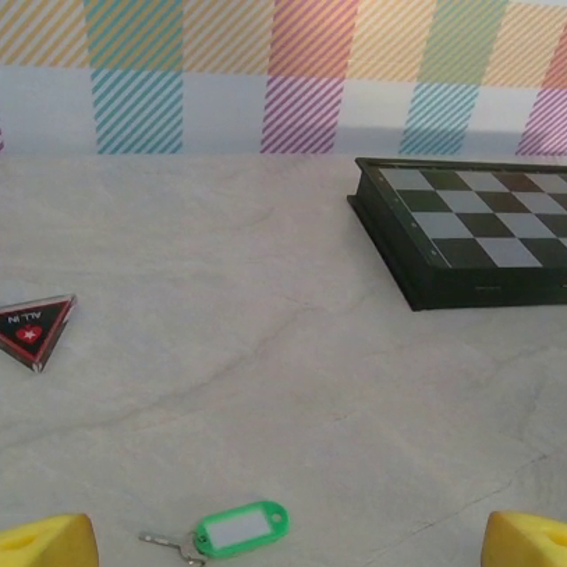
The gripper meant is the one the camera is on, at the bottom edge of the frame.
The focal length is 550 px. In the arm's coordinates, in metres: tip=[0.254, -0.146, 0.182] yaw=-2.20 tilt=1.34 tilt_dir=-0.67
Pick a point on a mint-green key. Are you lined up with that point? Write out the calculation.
Mint-green key: pixel (241, 528)
Spot straight below the gripper: below the image
Offset right in the image ≈ 0.002 m
Offset up in the image ≈ 0.099 m
Image right, in the arm's axes = (cos(yaw), sin(yaw)) = (cos(-2.20), sin(-2.20)) = (-0.589, -0.808)
Image up, in the arm's axes = (-sin(yaw), cos(yaw)) = (0.808, -0.589)
Move = offset right · image right + offset up · image up = 0.002 · (-0.589, -0.808) + 0.099 · (0.808, -0.589) = (0.079, -0.060) m
Target = tip + move = (0.254, -0.146) + (0.079, -0.060) = (0.333, -0.206) m
Length of the move = √(0.079² + (-0.060)²) = 0.099 m
Lined up (within 0.02 m)? 0.099 ≥ 0.02, so no
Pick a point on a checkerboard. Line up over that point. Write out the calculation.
Checkerboard: pixel (544, 230)
Spot straight below the gripper: below the image
Offset right in the image ≈ 0.240 m
Offset up in the image ≈ 0.367 m
Image right, in the arm's axes = (cos(yaw), sin(yaw)) = (cos(-2.20), sin(-2.20)) = (-0.589, -0.808)
Image up, in the arm's axes = (-sin(yaw), cos(yaw)) = (0.808, -0.589)
Move = offset right · image right + offset up · image up = 0.240 · (-0.589, -0.808) + 0.367 · (0.808, -0.589) = (0.155, -0.410) m
Target = tip + move = (0.254, -0.146) + (0.155, -0.410) = (0.409, -0.556) m
Length of the move = √(0.155² + (-0.410)²) = 0.438 m
Lined up to begin with (within 0.02 m)? 0.438 ≥ 0.02, so no
